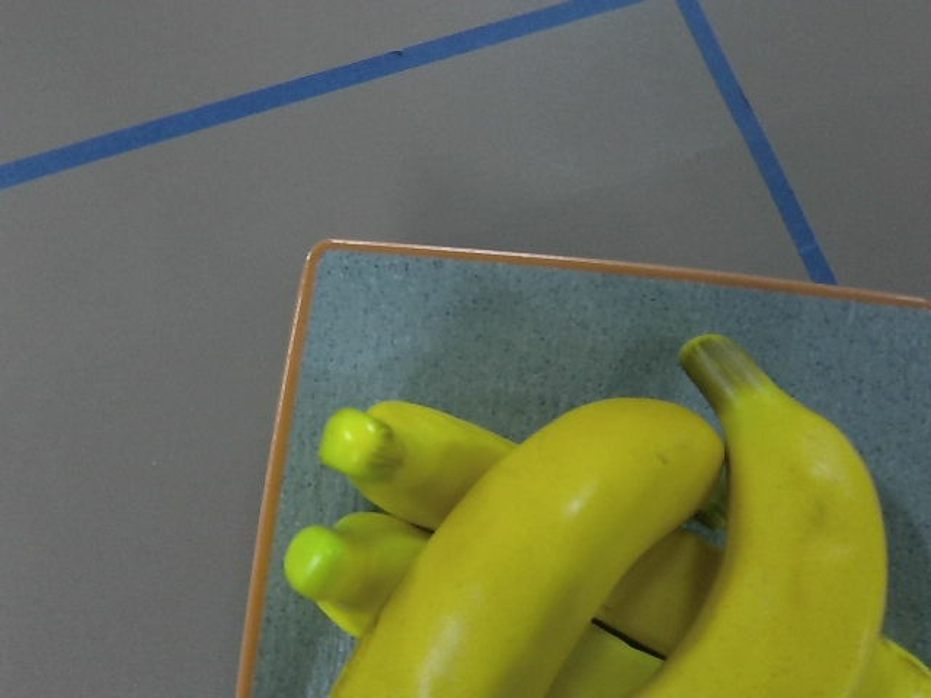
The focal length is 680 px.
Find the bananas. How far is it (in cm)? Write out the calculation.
Position in the image: (584, 553)
Edge pixels: (454, 509), (592, 619)
Span in the image = √((592 - 454)² + (619 - 509)²) = 176 px
Actual span ≈ 3.6 cm
Distance from the camera = focal length × actual span / span in the image = 680 × 3.6 / 176 = 13.9 cm
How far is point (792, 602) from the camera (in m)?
0.139
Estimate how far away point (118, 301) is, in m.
0.264
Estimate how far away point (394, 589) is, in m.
0.157
